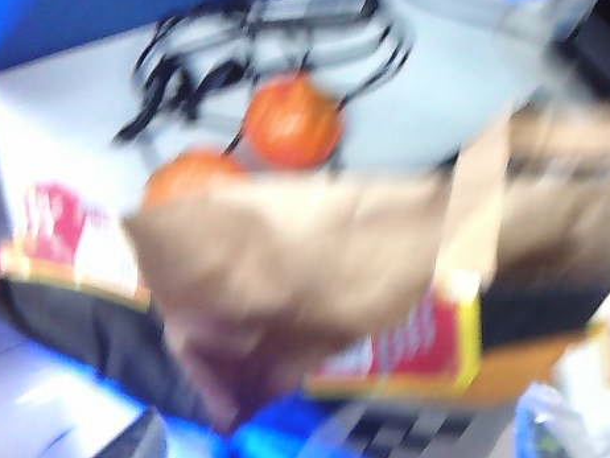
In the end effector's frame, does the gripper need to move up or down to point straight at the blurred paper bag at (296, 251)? down
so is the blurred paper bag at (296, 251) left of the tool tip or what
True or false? true
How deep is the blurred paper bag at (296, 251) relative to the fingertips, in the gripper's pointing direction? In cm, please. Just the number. 12.6
